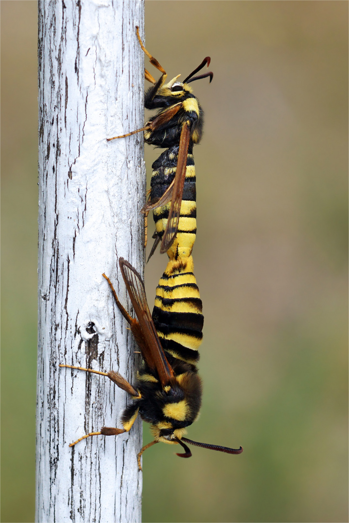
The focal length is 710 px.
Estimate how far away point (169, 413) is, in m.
0.086
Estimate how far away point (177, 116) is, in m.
0.096
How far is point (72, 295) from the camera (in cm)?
7.8
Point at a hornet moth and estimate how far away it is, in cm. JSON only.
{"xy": [176, 157], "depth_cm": 9.5}
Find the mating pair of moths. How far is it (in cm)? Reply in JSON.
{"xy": [176, 285], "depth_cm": 9.3}
